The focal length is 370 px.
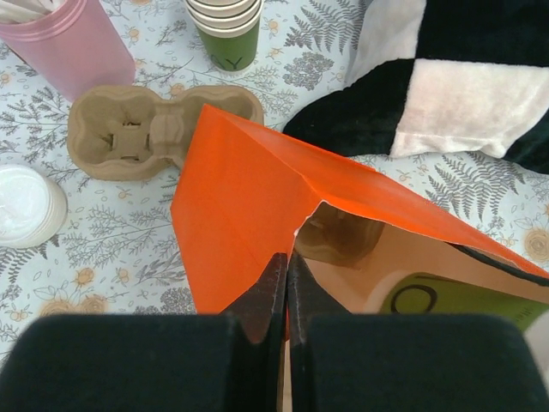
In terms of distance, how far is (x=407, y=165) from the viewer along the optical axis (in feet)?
1.60

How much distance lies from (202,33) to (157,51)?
119mm

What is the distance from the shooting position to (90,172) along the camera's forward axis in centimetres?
41.3

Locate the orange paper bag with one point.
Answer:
[248,197]

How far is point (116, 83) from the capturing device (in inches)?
18.87

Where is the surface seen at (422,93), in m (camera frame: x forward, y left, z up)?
(0.374, -0.154, 0.117)

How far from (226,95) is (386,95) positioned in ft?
0.59

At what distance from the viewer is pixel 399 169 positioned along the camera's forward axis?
1.596 ft

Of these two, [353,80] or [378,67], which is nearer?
[378,67]

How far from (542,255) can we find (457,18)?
325 millimetres

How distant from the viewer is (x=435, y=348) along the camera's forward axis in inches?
1.24

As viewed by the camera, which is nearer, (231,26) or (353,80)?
(231,26)

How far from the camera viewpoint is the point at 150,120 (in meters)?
0.45

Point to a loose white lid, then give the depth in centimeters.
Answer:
[10,207], 42.8 centimeters

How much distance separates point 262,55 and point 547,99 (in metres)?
0.35

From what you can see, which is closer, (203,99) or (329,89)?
(203,99)

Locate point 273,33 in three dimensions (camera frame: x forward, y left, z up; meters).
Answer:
(0.528, 0.001, 0.246)

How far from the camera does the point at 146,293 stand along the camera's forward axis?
1.473 ft

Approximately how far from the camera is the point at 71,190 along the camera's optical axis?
0.47 metres
